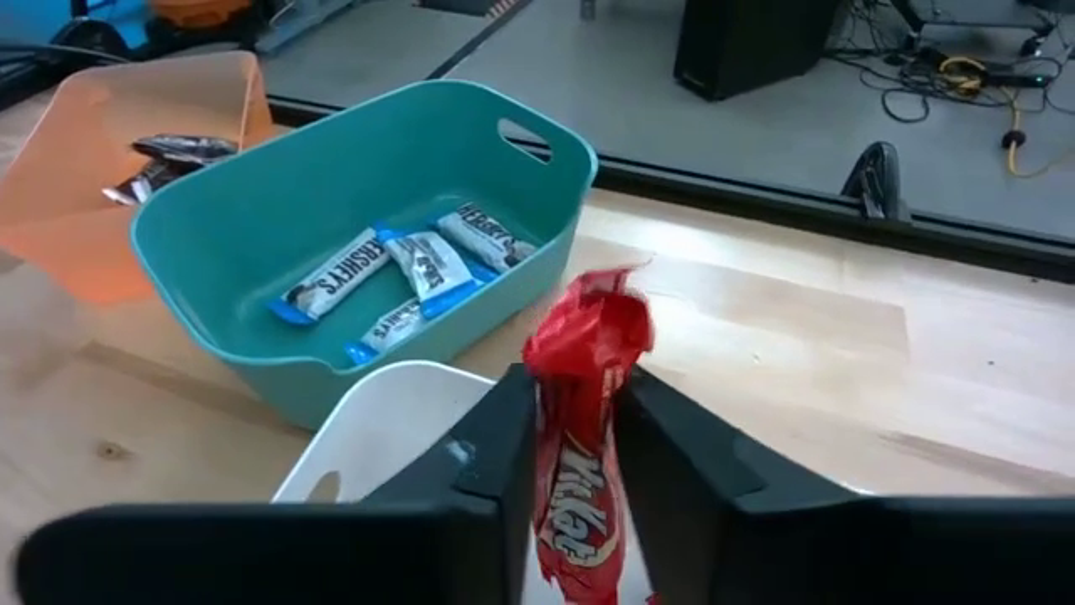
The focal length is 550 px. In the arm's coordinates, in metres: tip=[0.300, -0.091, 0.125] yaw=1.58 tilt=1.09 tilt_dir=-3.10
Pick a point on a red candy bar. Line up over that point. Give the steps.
Red candy bar: pixel (582, 420)
Going straight down, the gripper lands at: (586, 390)
Error right in the picture ~ -0.002 m
Error up in the picture ~ -0.011 m
Picture right, in the arm's axes = (cos(yaw), sin(yaw)) = (cos(1.58), sin(1.58)) = (-0.009, 1.000)
Picture up, in the arm's axes = (-sin(yaw), cos(yaw)) = (-1.000, -0.009)
Move = error right * picture right + error up * picture up = -0.002 * (-0.009, 1.000) + (-0.011) * (-1.000, -0.009) = (0.011, -0.002) m
New position = tip + move = (0.300, -0.091) + (0.011, -0.002) = (0.311, -0.093) m
Distance to move = sqrt(0.011**2 + (-0.002)**2) = 0.011 m
Lined up already (within 0.02 m)? 0.011 < 0.02, so yes
